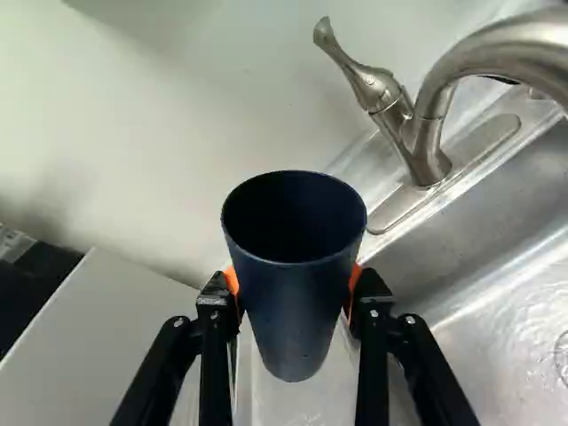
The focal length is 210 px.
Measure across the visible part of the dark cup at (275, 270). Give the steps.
Actual span ≈ 6.4 cm
Endpoints: (232, 260), (347, 287)
Apparent span = sqrt((347 - 232)^2 + (287 - 260)^2) = 118 px
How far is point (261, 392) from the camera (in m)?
0.35
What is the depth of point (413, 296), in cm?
39.8
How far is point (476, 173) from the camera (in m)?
0.29
